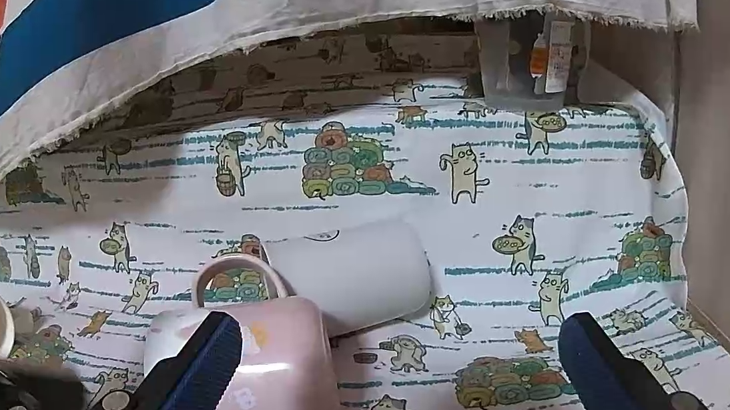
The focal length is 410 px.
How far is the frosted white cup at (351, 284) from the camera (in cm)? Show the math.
Actual span ≈ 7.2 cm
Opposite edges: (341, 230), (359, 328)
Apparent span = √((359 - 341)² + (328 - 230)²) = 100 px
Depth = focal length · actual span / apparent span = 410 · 7.2 / 100 = 29.5 cm
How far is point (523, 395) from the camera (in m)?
0.232
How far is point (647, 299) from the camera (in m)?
0.327
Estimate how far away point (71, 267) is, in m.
0.343
